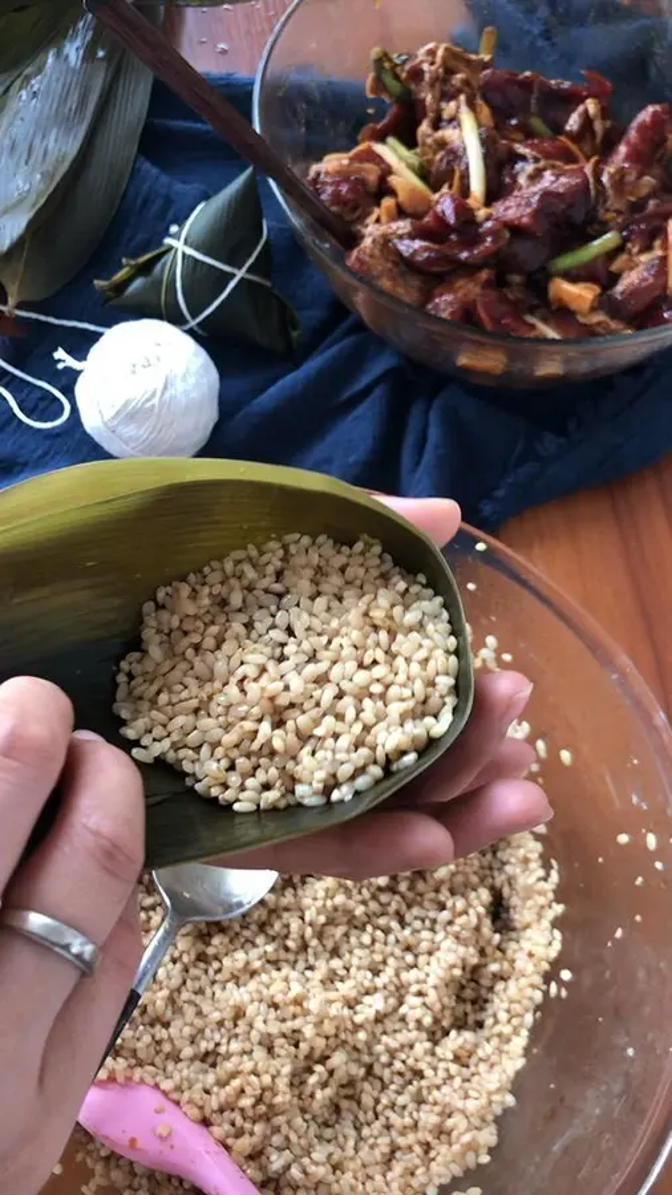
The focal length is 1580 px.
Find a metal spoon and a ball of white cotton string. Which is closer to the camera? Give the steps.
Metal spoon: at (186, 908), depth ~ 47.3 cm
Ball of white cotton string: at (148, 391), depth ~ 53.9 cm
Depths: 47.3 < 53.9
Closer: metal spoon
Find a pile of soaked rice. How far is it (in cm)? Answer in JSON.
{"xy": [290, 675], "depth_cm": 42.4}
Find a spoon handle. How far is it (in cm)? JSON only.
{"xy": [145, 973], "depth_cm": 45.9}
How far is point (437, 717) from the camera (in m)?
0.42
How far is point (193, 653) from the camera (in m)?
0.43
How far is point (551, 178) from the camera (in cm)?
53.9
